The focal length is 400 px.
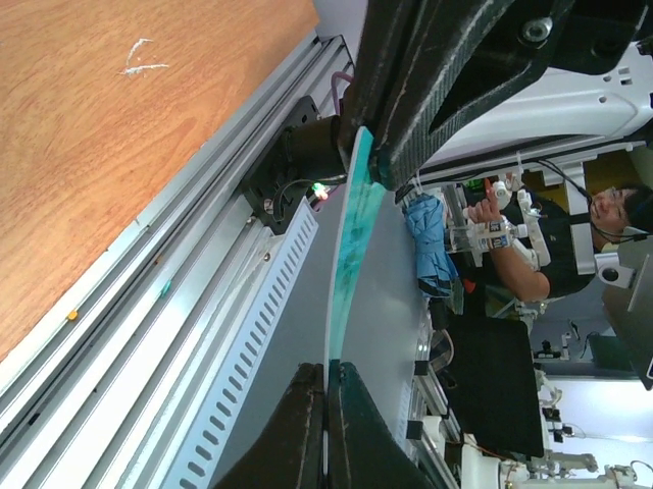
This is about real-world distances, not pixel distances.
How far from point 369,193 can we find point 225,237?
0.867 ft

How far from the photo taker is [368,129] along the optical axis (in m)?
0.087

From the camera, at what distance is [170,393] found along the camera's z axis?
0.891 ft

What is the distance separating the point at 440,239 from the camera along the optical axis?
79.3 cm

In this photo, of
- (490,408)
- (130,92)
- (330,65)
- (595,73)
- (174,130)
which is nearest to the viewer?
(595,73)

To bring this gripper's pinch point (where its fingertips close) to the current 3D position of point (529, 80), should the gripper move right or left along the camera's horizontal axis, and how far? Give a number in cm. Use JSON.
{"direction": "right", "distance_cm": 6.2}

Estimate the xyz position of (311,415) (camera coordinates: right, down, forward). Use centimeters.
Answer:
(-0.2, 3.1, 7.0)

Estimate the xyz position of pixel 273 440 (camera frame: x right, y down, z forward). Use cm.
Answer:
(-0.8, 3.0, 6.1)

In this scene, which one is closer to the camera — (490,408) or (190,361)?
(190,361)

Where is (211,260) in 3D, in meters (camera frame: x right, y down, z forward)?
(-0.091, 0.015, 0.326)

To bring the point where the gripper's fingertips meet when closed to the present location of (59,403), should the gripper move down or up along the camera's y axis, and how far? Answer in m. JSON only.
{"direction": "down", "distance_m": 0.054}

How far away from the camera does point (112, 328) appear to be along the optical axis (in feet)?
0.818

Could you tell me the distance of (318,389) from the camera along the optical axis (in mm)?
79

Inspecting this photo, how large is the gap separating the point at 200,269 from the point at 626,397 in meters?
3.627

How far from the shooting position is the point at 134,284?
10.78 inches

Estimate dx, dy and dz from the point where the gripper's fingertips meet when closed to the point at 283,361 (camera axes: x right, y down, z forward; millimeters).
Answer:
(-39, 82, 290)

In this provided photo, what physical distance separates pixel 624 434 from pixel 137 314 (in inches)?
145.43

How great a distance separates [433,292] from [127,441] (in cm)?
65.7

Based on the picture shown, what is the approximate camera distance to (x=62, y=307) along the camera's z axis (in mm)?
222

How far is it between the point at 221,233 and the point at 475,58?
0.857 feet

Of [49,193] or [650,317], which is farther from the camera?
[650,317]

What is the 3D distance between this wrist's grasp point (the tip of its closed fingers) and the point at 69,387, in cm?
19.5

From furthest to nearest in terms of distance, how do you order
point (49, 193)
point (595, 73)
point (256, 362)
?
1. point (256, 362)
2. point (49, 193)
3. point (595, 73)

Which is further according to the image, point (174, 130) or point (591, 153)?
point (591, 153)

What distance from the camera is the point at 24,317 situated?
20.3 centimetres

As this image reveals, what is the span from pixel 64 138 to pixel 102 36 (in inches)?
3.25

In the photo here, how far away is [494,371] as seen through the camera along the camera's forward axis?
1.314 metres
